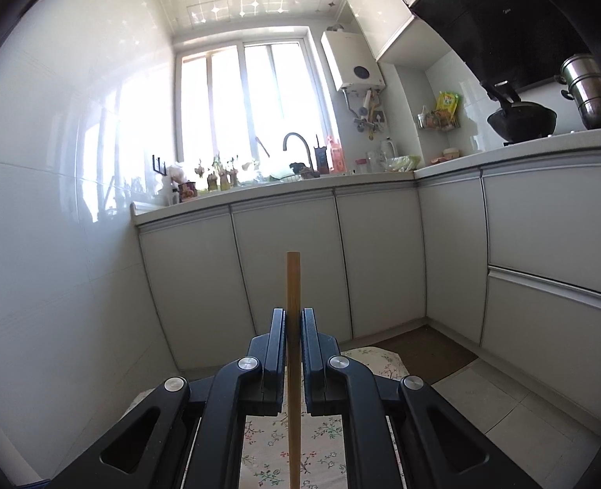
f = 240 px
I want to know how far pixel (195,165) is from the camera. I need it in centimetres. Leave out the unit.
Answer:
141.2
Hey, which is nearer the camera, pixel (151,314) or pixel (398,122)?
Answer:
pixel (151,314)
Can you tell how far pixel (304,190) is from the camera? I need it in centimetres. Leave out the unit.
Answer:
90.2
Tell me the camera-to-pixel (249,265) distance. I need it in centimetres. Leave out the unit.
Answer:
89.3
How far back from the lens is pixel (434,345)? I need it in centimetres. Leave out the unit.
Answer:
90.9
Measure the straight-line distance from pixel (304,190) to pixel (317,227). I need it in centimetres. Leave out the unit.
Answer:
15.0
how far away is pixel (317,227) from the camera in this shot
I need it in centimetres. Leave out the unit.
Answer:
92.4
